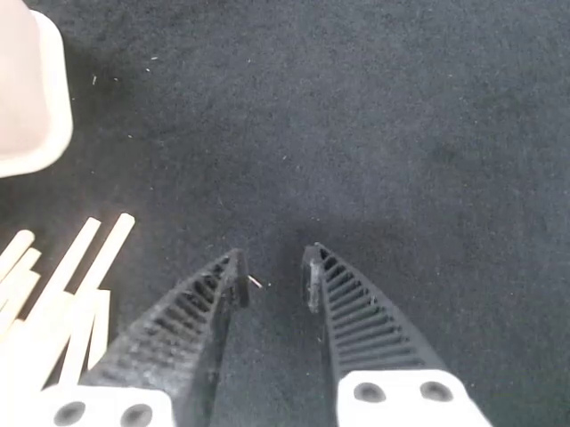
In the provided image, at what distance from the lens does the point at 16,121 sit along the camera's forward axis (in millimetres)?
143

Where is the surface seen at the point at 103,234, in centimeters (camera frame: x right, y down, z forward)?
(-7.3, 0.8, 15.6)

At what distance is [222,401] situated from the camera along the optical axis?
144mm

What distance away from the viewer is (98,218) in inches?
6.19

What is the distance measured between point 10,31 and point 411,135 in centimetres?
15.5

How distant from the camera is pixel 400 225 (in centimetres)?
16.0

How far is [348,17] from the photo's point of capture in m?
0.18

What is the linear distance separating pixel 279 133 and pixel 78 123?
0.270 ft

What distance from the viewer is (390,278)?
6.12 inches

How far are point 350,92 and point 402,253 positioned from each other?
0.07 metres

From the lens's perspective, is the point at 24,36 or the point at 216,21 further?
the point at 216,21

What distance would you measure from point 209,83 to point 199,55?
0.045 ft

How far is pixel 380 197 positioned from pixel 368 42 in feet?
0.23

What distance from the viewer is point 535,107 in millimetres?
173

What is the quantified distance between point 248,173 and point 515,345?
0.399 ft

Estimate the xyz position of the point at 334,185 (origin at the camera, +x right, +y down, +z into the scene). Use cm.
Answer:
(1.7, -1.2, 16.3)

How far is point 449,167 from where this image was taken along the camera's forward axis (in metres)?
0.17

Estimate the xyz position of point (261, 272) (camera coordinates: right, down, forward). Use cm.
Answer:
(-1.2, 2.3, 15.4)

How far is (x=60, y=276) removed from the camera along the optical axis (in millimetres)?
150
